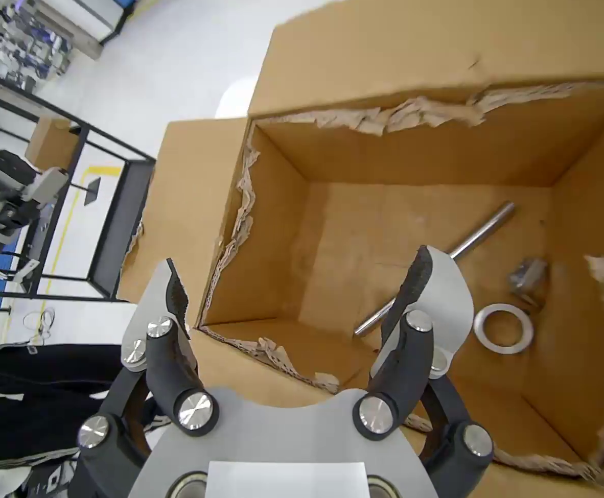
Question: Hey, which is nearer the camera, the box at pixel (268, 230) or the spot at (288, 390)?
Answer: The spot at (288, 390)

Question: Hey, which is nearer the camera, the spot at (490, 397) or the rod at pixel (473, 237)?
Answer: The spot at (490, 397)

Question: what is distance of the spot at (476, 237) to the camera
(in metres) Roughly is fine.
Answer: 0.28 m

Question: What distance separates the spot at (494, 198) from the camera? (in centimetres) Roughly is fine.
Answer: 28 cm

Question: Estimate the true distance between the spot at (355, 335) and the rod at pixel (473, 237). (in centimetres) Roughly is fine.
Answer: 18 cm

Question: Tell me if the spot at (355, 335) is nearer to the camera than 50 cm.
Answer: Yes

